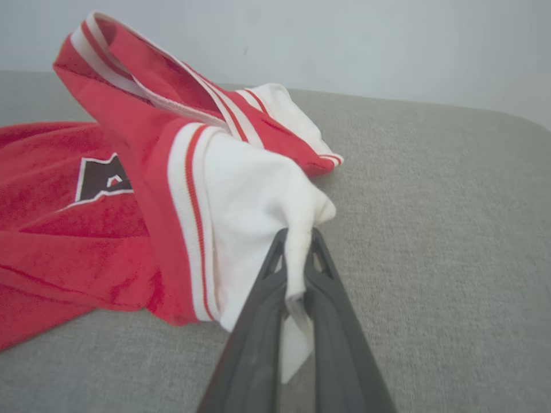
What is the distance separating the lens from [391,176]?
24.2 centimetres

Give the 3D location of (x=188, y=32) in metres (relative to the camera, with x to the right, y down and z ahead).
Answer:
(-0.154, -0.311, 0.541)

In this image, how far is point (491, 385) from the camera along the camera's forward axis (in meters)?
0.13

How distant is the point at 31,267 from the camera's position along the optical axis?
16.9 cm

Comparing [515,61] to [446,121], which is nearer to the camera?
[446,121]

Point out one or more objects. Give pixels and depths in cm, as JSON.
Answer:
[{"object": "white cloth", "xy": [262, 213], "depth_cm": 11.8}]

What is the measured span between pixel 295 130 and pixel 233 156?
14.3cm

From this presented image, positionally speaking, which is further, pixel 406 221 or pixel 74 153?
pixel 74 153

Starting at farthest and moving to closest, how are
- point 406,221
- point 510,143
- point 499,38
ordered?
point 499,38 > point 510,143 > point 406,221

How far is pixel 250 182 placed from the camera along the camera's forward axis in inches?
4.73

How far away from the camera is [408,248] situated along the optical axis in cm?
18.6

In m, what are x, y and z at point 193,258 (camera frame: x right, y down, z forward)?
(-0.036, 0.023, 0.127)

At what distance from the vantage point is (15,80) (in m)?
0.40

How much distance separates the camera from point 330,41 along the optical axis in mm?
504

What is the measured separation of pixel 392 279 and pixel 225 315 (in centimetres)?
10.6

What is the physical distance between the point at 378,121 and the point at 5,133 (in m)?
0.35

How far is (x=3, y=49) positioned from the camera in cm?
61.5

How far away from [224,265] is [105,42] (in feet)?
0.46
